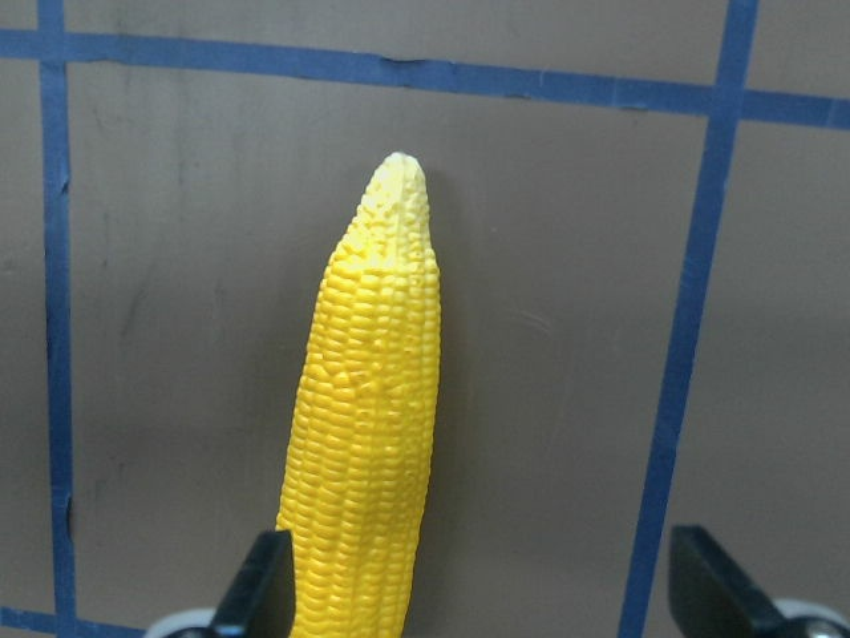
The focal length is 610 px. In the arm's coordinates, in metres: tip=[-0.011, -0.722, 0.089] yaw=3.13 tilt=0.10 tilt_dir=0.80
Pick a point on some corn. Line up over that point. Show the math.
Corn: at (359, 455)
Where the gripper would land: (475, 435)
Error right in the picture ≈ -0.036 m
Error up in the picture ≈ 0.010 m (as if seen from straight overhead; perspective puts the point's pixel below the landing spot)
Picture right, in the arm's axes = (cos(yaw), sin(yaw)) = (cos(3.13), sin(3.13)) = (-1.000, 0.012)
Picture up, in the arm's axes = (-sin(yaw), cos(yaw)) = (-0.012, -1.000)
Move = error right * picture right + error up * picture up = -0.036 * (-1.000, 0.012) + 0.010 * (-0.012, -1.000) = (0.036, -0.010) m
New position = tip + move = (-0.011, -0.722) + (0.036, -0.010) = (0.025, -0.732) m
Length of the move = sqrt(0.036^2 + (-0.010)^2) = 0.037 m
Lined up before moving (within 0.02 m)? 0.037 >= 0.02, so no
